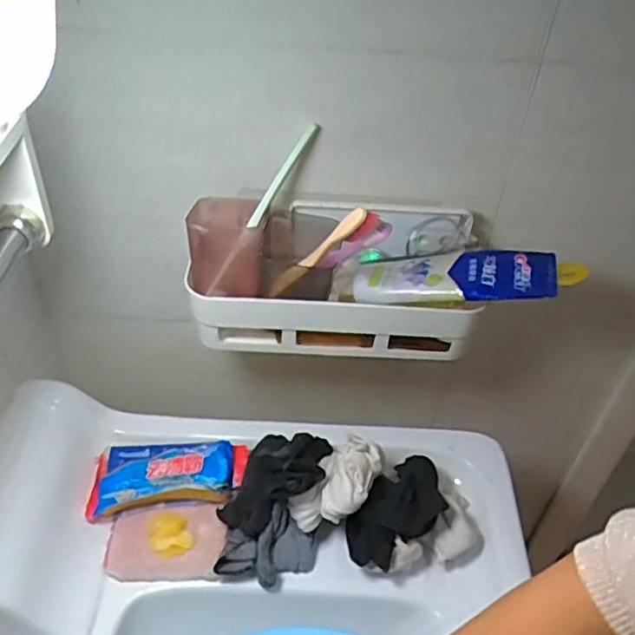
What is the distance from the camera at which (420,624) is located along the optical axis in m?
0.57

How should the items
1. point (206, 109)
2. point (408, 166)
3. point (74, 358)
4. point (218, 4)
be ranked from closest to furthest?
point (218, 4) → point (206, 109) → point (408, 166) → point (74, 358)

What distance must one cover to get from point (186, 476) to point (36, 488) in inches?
5.22

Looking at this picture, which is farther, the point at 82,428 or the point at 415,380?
the point at 415,380

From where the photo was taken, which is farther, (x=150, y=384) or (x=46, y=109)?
(x=150, y=384)

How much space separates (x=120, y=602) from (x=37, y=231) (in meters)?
0.33

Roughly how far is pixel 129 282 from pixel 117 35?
25.4cm

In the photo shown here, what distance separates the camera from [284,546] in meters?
0.58

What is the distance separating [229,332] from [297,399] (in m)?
0.24

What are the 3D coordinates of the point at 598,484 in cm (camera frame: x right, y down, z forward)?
(37.5, 22.3, 86.1)

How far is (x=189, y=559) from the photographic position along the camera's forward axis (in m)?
0.58

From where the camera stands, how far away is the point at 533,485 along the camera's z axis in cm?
86.8

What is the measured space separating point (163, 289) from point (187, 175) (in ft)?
0.48

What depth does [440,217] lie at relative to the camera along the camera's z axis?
0.57m

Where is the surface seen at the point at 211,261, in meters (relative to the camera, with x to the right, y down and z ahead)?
(-0.090, -0.048, 0.546)

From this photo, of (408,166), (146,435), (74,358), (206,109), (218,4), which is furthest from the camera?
(74,358)

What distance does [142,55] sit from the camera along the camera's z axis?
19.68 inches

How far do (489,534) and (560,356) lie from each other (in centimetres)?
22.1

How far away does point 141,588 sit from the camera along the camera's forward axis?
1.864ft

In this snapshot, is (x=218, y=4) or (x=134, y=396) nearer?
(x=218, y=4)

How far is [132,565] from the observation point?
577 millimetres

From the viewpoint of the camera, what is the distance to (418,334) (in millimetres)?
546

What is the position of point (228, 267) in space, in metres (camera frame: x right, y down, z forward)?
(-0.076, -0.043, 0.553)
